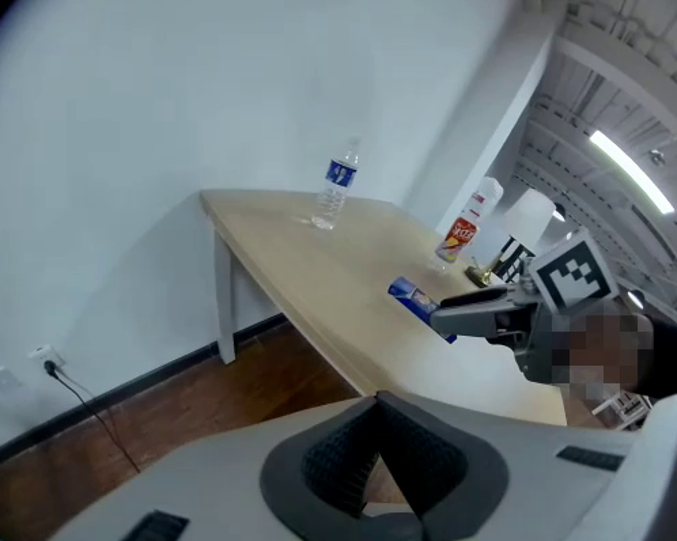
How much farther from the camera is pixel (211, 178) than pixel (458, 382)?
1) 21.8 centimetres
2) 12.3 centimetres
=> 1)
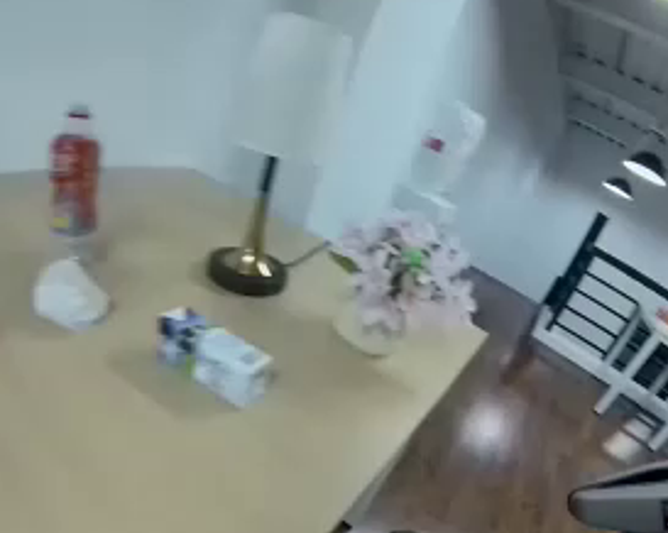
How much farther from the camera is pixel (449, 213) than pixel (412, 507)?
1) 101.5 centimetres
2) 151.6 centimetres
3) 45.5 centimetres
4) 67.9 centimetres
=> 4)
